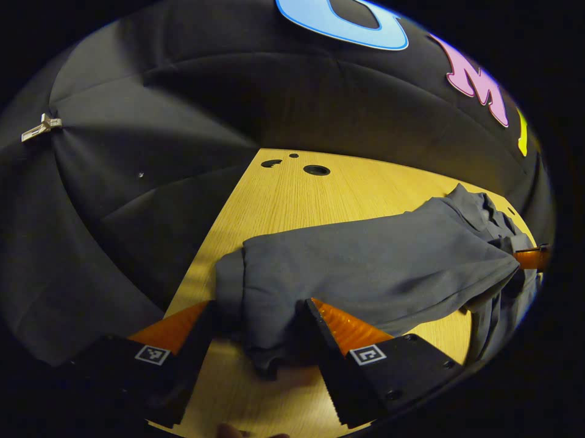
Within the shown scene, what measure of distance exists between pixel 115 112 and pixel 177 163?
0.22m

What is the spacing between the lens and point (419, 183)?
40.5cm

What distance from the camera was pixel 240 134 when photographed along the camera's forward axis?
42.3cm

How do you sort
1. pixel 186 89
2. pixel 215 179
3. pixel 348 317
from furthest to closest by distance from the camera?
pixel 215 179, pixel 186 89, pixel 348 317

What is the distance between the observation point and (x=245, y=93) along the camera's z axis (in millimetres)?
331

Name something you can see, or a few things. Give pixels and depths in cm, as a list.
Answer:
- wooden table (284, 195): 29.7 cm
- grey shirt (376, 261): 18.6 cm

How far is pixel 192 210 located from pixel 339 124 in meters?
0.43

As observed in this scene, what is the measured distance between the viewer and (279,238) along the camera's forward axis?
19.9 centimetres

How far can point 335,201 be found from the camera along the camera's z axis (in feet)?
0.95

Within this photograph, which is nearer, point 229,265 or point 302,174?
point 229,265

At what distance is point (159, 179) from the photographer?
1.176 feet

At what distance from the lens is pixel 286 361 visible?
101 millimetres

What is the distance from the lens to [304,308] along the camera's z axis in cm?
13.6

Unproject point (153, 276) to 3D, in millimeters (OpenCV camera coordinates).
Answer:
(-354, 172, 389)

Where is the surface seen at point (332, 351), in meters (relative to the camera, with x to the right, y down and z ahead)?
(0.024, 0.076, 0.076)

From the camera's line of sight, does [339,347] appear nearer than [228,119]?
Yes

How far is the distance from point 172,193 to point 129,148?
0.17m

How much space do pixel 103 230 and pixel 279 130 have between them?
501mm
